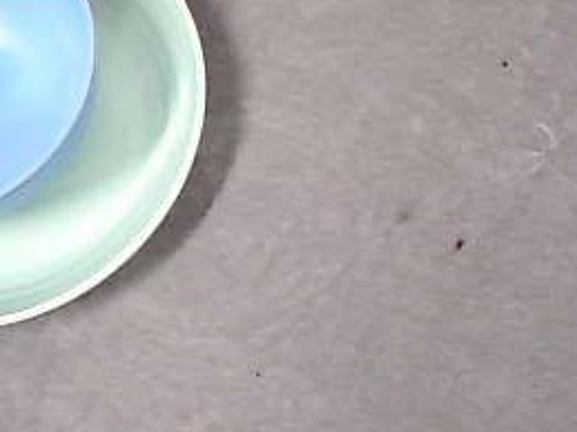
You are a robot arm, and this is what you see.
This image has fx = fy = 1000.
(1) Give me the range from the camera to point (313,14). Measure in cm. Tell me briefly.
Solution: The depth of point (313,14) is 45.7 cm.
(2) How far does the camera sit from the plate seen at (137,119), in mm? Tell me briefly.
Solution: The plate seen at (137,119) sits 433 mm from the camera.
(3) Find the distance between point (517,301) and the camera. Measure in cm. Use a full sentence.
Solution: From where the picture was taken, point (517,301) is about 40.9 cm away.
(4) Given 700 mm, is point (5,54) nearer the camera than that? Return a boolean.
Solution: True
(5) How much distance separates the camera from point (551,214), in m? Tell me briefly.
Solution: The distance between the lens and point (551,214) is 0.420 m.
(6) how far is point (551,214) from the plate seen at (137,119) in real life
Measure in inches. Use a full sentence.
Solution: A string stretched from the plate seen at (137,119) to point (551,214) would measure 6.9 in.
